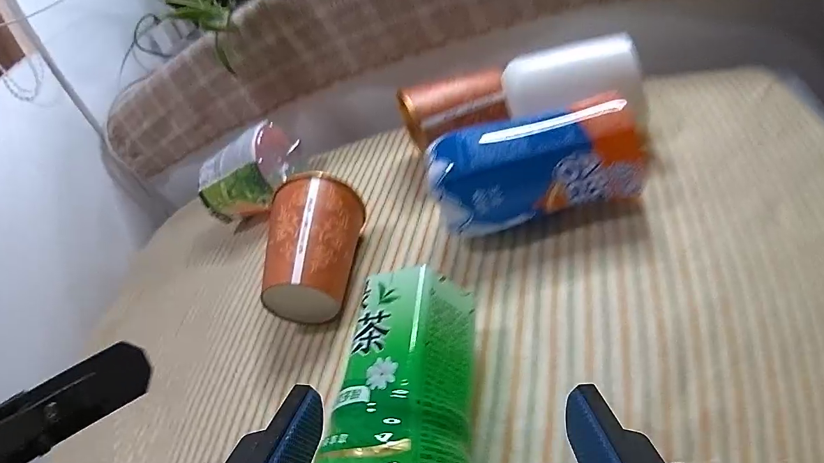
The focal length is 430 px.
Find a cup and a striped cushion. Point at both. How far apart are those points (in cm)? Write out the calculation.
Cup: at (319, 216), depth ≈ 27.1 cm
Striped cushion: at (757, 316), depth ≈ 17.4 cm
Difference in the image plane ≈ 24.6 cm
Depth difference = 27.1 − 17.4 = 9.7 cm
Distance = √(difference in the image plane² + depth difference²) = √(24.6² + 9.7²) = 26.4 cm
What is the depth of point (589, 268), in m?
0.234
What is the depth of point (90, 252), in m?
0.511
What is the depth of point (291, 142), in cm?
40.6
